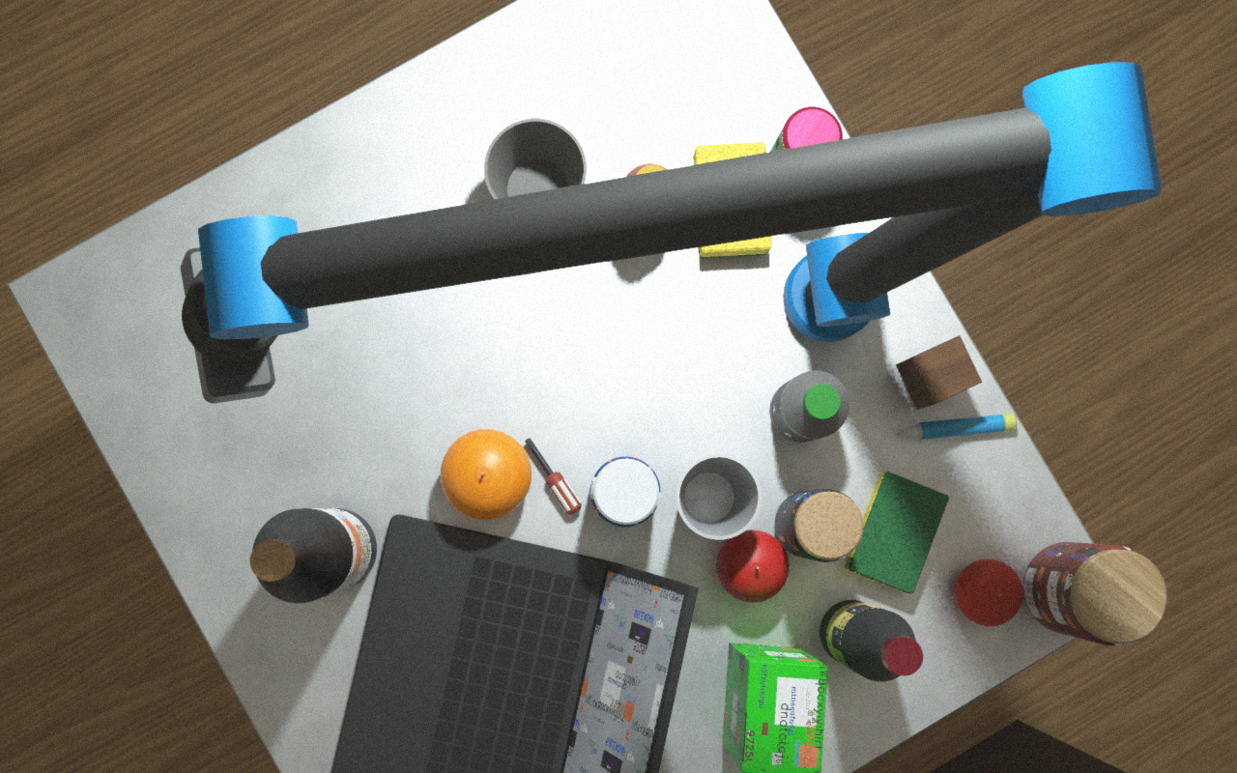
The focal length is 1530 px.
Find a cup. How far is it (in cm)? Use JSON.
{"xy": [533, 158], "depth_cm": 144.4}
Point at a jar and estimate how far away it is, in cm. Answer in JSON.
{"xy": [819, 525], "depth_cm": 129.9}
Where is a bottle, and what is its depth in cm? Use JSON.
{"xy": [809, 407], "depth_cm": 130.8}
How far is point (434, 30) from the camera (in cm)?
236.5
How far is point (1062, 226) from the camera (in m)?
2.366
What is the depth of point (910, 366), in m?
1.389
